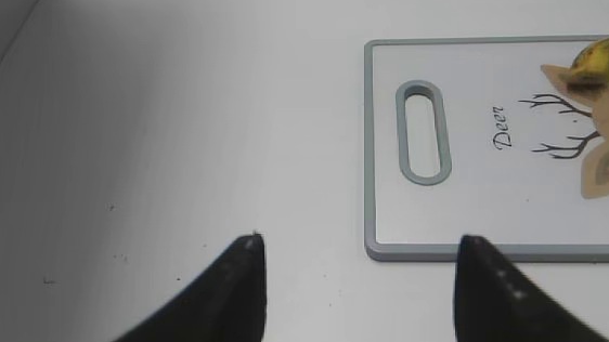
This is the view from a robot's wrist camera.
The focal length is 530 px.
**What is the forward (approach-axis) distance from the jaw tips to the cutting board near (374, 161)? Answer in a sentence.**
The approach-axis offset between the TCP and the cutting board near (374, 161) is 0.288 meters.

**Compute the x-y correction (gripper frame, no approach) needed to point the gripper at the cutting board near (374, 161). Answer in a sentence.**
Move the gripper 0.015 meters to the right and 0.096 meters down.

